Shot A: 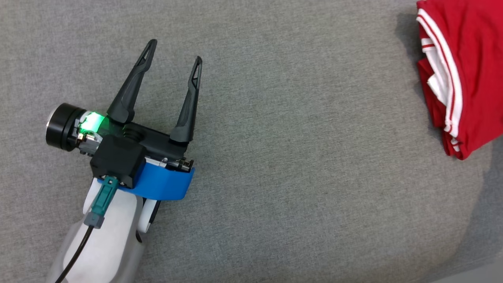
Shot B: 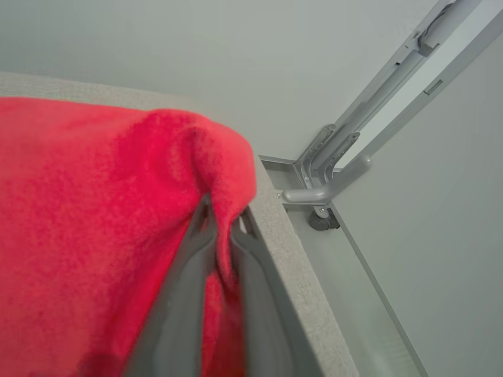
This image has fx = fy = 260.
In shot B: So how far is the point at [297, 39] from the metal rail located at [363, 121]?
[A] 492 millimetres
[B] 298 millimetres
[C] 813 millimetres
[B] 298 millimetres
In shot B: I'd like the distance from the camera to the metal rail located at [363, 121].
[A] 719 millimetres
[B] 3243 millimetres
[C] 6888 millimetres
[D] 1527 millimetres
[A] 719 millimetres
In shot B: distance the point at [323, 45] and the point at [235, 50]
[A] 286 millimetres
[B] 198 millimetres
[B] 198 millimetres
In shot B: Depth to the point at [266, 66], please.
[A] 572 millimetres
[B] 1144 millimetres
[A] 572 millimetres
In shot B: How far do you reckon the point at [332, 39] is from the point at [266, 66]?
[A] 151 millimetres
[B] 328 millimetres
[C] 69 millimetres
[A] 151 millimetres
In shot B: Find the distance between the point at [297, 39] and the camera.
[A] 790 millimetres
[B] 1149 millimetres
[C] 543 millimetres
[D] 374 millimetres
[C] 543 millimetres
